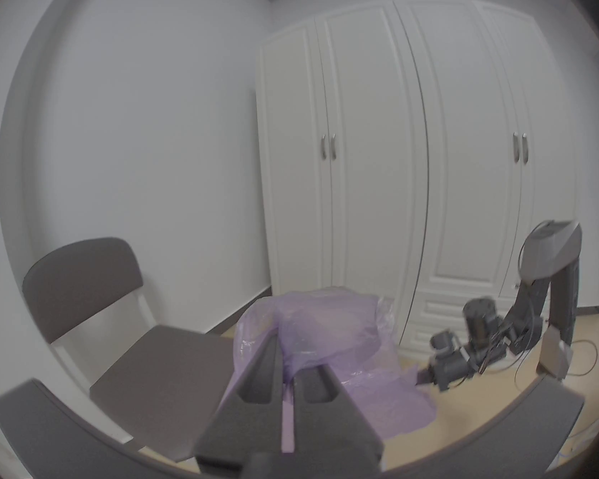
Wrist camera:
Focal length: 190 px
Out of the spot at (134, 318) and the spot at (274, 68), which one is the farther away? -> The spot at (274, 68)
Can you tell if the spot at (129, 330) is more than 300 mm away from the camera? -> Yes
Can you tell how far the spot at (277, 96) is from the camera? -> 794 mm
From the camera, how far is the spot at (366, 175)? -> 724 mm
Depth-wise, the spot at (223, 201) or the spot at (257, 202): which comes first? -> The spot at (223, 201)
